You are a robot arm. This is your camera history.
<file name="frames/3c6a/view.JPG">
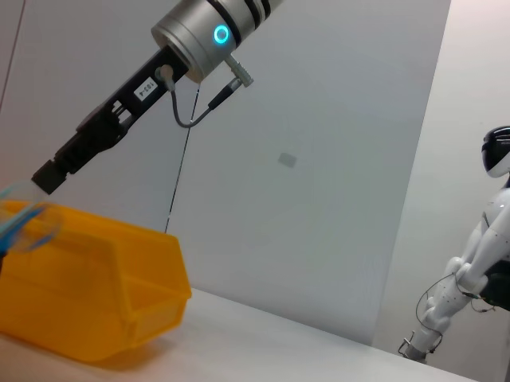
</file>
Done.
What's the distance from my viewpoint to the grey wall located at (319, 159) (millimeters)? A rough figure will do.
828

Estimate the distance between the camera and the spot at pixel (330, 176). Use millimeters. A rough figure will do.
821

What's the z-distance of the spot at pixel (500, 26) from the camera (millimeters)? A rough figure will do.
2353

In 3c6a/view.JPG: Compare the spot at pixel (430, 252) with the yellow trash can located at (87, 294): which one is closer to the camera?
yellow trash can located at (87, 294)

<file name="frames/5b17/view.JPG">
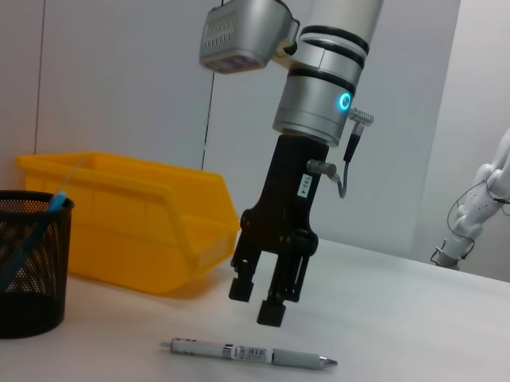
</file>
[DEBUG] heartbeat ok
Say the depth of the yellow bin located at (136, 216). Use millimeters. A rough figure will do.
494

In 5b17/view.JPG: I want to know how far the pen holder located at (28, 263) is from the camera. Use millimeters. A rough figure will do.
385

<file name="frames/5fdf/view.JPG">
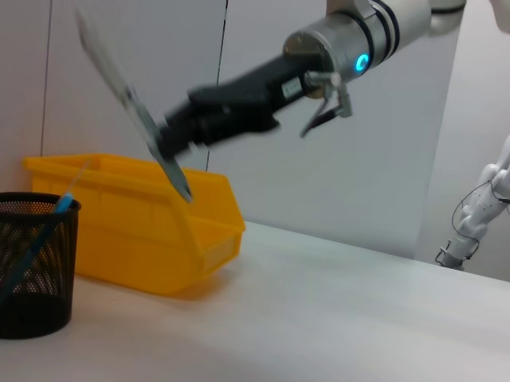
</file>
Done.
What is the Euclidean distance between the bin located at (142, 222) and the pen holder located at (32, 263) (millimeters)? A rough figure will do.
130

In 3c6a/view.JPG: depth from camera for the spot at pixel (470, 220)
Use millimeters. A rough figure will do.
2367

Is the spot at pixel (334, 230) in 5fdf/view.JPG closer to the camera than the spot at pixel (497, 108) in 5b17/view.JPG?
Yes.

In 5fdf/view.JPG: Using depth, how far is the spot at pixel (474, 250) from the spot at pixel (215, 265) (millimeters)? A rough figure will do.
1715

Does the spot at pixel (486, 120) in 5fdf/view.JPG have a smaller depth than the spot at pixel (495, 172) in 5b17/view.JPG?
No.

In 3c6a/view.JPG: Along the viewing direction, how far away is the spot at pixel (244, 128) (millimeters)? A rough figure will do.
870

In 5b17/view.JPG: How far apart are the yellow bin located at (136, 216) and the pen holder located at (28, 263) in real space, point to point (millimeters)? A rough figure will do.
128

